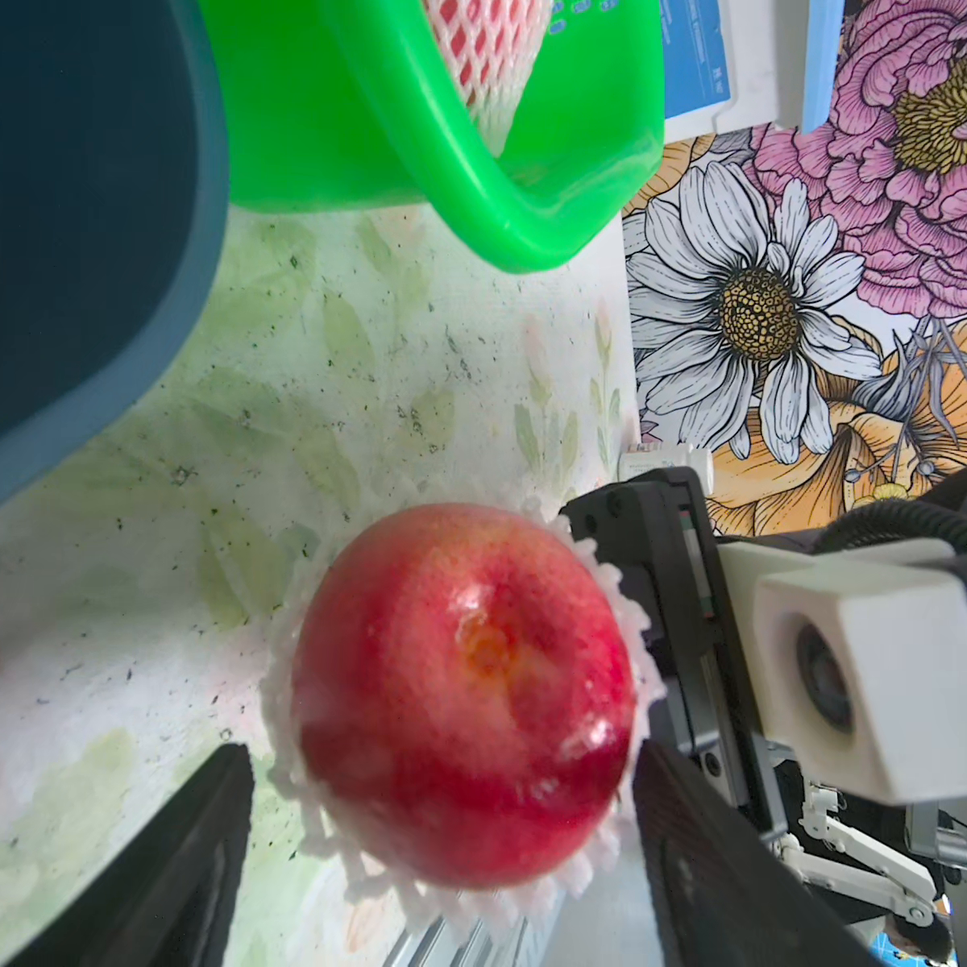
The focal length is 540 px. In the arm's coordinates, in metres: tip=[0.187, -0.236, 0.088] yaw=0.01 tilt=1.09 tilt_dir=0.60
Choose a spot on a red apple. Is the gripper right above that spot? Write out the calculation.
Red apple: at (464, 682)
Spot straight below the gripper: (451, 774)
Error right in the image ≈ -0.005 m (as if seen from straight overhead; perspective puts the point's pixel right of the landing spot)
Error up in the image ≈ 0.018 m
Image right, in the arm's axes = (cos(yaw), sin(yaw)) = (cos(0.01), sin(0.01)) = (1.000, 0.010)
Image up, in the arm's axes = (-sin(yaw), cos(yaw)) = (-0.010, 1.000)
Move = error right × image right + error up × image up = -0.005 × (1.000, 0.010) + 0.018 × (-0.010, 1.000) = (-0.005, 0.018) m
Goal = tip + move = (0.187, -0.236) + (-0.005, 0.018) = (0.182, -0.218) m
Length of the move = √((-0.005)² + 0.018²) = 0.019 m
Lined up (within 0.02 m)? 0.019 < 0.02, so yes
